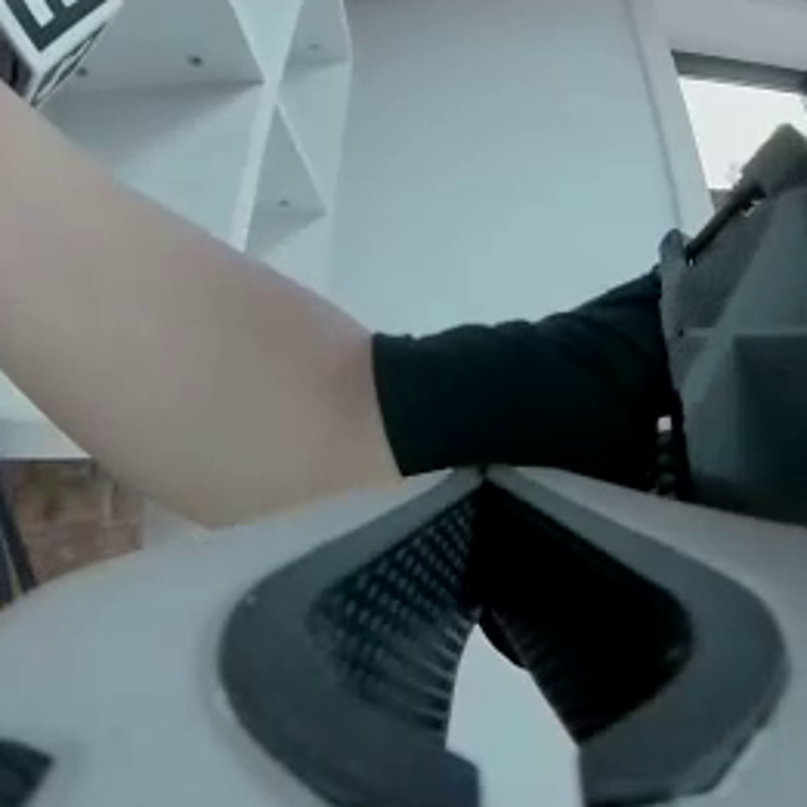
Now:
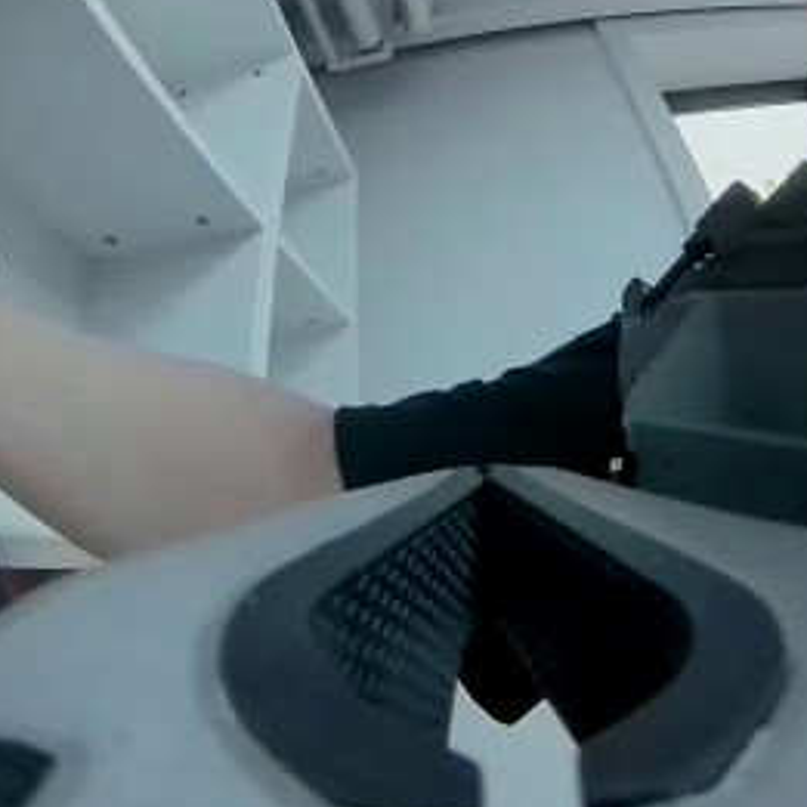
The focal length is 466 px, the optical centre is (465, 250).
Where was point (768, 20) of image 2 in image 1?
[782, 3]
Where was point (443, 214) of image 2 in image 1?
[430, 123]
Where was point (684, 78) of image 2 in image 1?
[695, 42]
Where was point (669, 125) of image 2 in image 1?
[673, 86]
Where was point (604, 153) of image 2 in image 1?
[604, 94]
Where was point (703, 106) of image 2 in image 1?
[708, 75]
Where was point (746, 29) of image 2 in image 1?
[760, 7]
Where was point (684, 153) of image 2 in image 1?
[684, 118]
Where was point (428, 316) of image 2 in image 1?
[399, 224]
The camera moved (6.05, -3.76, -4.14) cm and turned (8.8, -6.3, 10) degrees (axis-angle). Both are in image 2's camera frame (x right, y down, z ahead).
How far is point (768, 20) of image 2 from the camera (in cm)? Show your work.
Same point in image 1: (782, 3)
Lens distortion: too large to triangulate
Depth by eye ≈ 149.0 cm
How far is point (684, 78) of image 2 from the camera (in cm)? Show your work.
Same point in image 1: (695, 42)
Lens distortion: too large to triangulate
Depth by eye ≈ 167.0 cm
